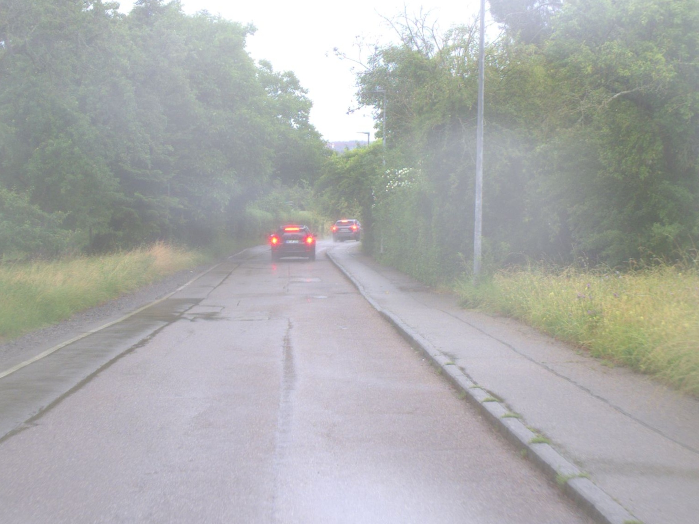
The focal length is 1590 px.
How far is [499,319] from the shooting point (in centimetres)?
2357

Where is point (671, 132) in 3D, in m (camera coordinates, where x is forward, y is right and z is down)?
(26.80, 5.41, -2.16)

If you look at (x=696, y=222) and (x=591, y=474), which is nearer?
(x=591, y=474)

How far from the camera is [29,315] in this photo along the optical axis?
25067mm

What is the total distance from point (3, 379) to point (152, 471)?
22.3ft

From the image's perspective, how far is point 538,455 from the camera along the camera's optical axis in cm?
1066

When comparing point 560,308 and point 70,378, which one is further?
point 560,308

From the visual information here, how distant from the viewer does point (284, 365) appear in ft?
59.5

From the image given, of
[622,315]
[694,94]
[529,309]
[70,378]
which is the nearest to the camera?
[70,378]

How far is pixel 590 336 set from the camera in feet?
61.9

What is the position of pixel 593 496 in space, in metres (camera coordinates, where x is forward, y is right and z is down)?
(8.72, 1.33, 1.28)

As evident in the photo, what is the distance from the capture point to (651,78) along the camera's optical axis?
25669mm

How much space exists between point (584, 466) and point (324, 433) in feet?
11.0

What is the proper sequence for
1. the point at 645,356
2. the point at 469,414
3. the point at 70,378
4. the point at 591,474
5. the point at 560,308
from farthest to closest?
the point at 560,308, the point at 70,378, the point at 645,356, the point at 469,414, the point at 591,474

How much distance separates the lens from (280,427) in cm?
1287

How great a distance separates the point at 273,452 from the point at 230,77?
174ft

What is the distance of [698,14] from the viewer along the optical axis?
83.7 ft

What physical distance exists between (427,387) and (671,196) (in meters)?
12.7

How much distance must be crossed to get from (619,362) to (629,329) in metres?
0.45

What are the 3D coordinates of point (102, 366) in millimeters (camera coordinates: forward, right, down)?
(18147, -2829, 1193)

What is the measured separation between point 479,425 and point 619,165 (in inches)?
629

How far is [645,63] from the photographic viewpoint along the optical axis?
2537cm

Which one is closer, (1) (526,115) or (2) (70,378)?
(2) (70,378)
